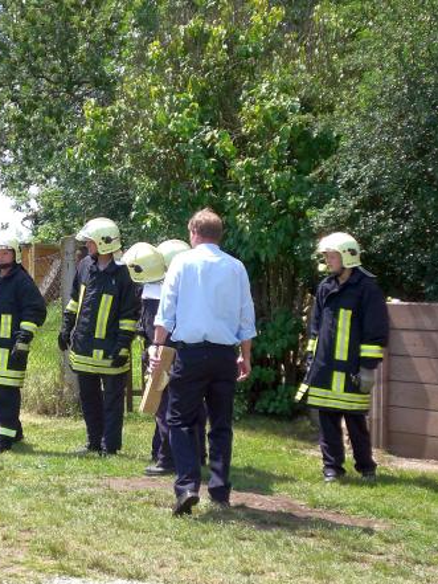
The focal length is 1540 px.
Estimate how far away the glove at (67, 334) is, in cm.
1175.0
